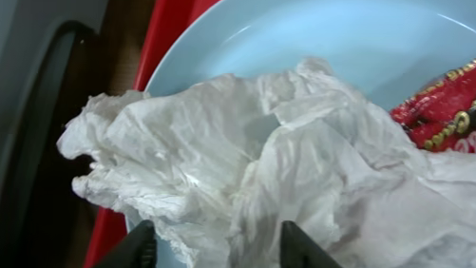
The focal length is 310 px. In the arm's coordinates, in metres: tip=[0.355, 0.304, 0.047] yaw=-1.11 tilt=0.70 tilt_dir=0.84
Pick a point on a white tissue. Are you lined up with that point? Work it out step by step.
White tissue: pixel (230, 157)
Where the gripper would land, going straight down: (222, 232)
Gap right in the picture ≈ 0.003 m
Gap up in the picture ≈ 0.024 m
Picture right, in the arm's axes = (cos(yaw), sin(yaw)) = (cos(-1.11), sin(-1.11)) = (0.445, -0.896)
Picture up, in the arm's axes = (-sin(yaw), cos(yaw)) = (0.896, 0.445)
Move = gap right · picture right + gap up · picture up = 0.003 · (0.445, -0.896) + 0.024 · (0.896, 0.445) = (0.023, 0.008) m
Target = tip + move = (0.355, 0.304) + (0.023, 0.008) = (0.378, 0.312) m
Distance to move = √(0.023² + 0.008²) = 0.024 m
Lined up (within 0.02 m)? 0.024 ≥ 0.02, so no
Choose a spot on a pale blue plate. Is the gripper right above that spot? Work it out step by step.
Pale blue plate: pixel (398, 14)
Where the gripper would land, going straight down: (222, 232)
Gap right in the picture ≈ 0.070 m
Gap up in the picture ≈ 0.088 m
Picture right, in the arm's axes = (cos(yaw), sin(yaw)) = (cos(-1.11), sin(-1.11)) = (0.445, -0.896)
Picture up, in the arm's axes = (-sin(yaw), cos(yaw)) = (0.896, 0.445)
Move = gap right · picture right + gap up · picture up = 0.070 · (0.445, -0.896) + 0.088 · (0.896, 0.445) = (0.110, -0.024) m
Target = tip + move = (0.355, 0.304) + (0.110, -0.024) = (0.465, 0.280) m
Distance to move = √(0.110² + (-0.024)²) = 0.113 m
Lined up (within 0.02 m)? 0.113 ≥ 0.02, so no
